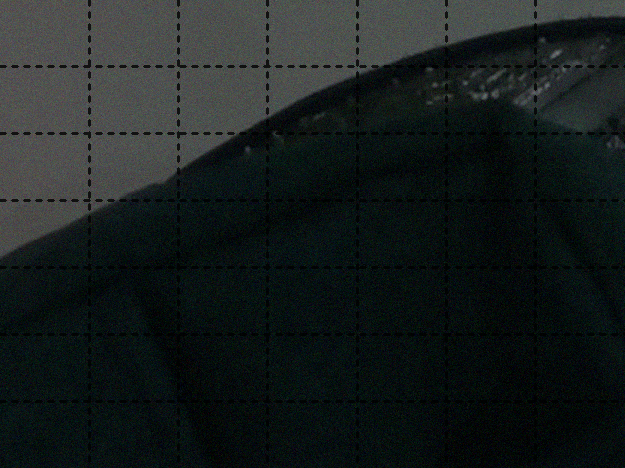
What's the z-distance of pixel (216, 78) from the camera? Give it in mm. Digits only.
466
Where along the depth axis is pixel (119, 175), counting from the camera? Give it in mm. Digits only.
419
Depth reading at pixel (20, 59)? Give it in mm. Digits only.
412
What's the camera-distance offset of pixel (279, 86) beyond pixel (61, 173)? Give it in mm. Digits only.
82
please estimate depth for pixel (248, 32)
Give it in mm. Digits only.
487
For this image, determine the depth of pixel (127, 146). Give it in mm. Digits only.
426
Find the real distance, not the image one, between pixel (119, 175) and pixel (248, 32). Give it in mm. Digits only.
90
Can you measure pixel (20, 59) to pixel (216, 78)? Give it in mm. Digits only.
73
